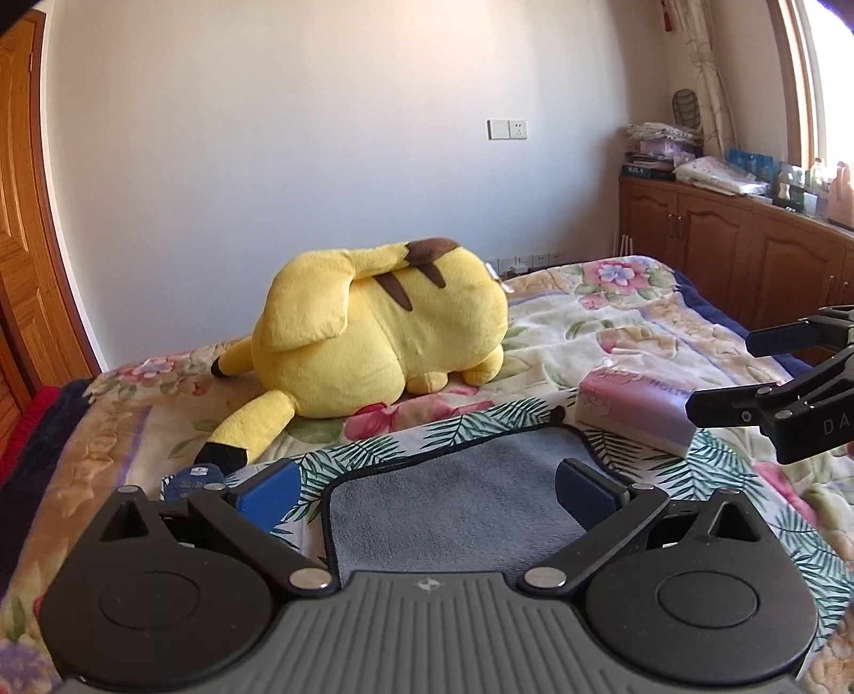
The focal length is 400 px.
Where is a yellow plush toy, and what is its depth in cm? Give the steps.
Location: (351, 329)
Opposite edges: (306, 253), (361, 408)
Size in the image = sqrt((361 - 306)**2 + (408 - 253)**2) = 164 px
Actual size ~ 23.0 cm
Depth = focal length * actual size / size in the image = 400 * 23.0 / 164 = 56.1 cm
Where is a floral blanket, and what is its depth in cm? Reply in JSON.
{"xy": [579, 319], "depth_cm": 76.3}
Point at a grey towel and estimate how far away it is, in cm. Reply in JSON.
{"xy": [481, 507], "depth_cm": 36.6}
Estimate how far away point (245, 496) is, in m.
0.10
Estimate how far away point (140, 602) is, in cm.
4.3
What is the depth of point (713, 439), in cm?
40.9
